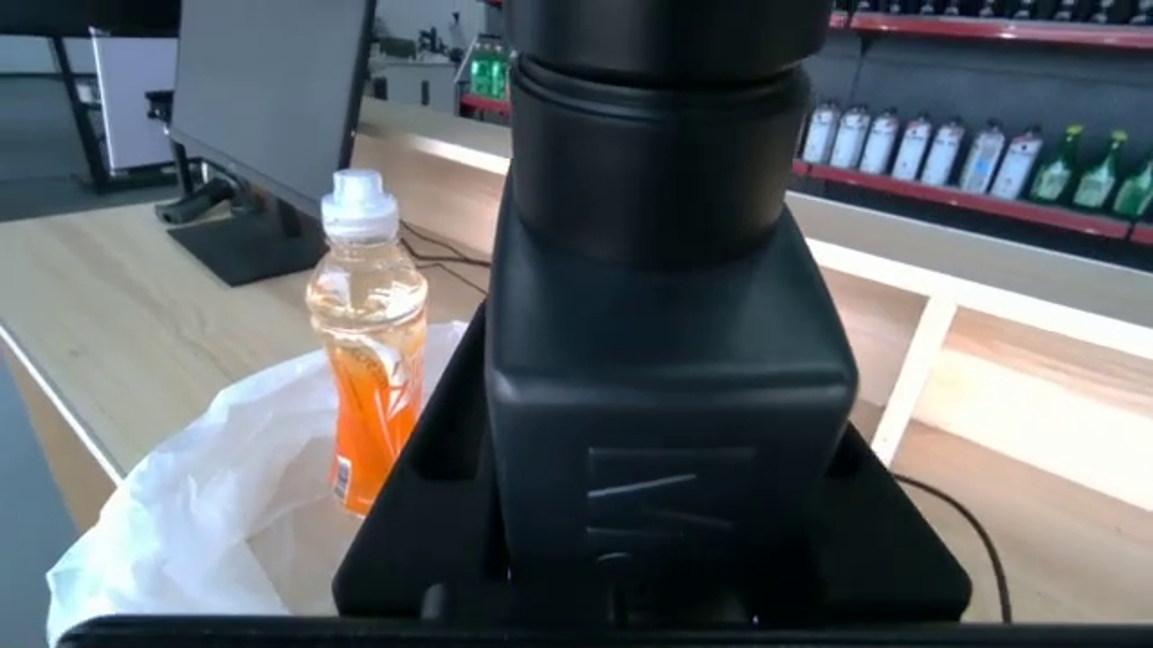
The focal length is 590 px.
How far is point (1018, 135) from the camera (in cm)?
152.8
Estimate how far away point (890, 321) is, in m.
0.490
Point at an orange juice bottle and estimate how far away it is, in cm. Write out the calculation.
Pixel: (366, 287)
Edge pixels: (323, 342), (424, 342)
Size in the image = 424 - 323 = 101 px
Real size ~ 5.4 cm
Depth = focal length * real size / size in the image = 590 * 5.4 / 101 = 31.5 cm
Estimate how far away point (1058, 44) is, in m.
1.473
